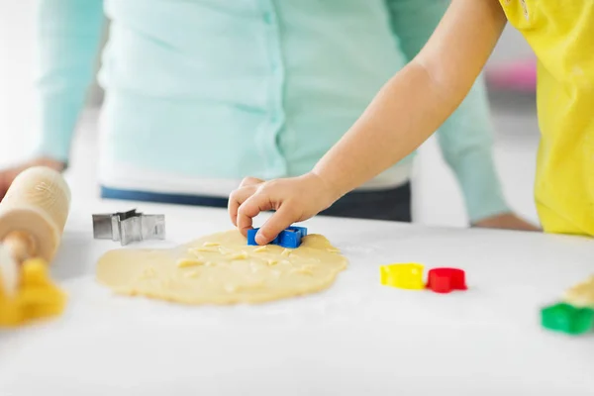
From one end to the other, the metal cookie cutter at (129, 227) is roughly 75 millimeters.
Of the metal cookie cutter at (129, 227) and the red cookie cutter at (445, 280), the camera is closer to the red cookie cutter.
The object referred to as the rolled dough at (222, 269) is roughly 231 millimeters long.
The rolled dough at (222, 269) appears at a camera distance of 991 millimeters.
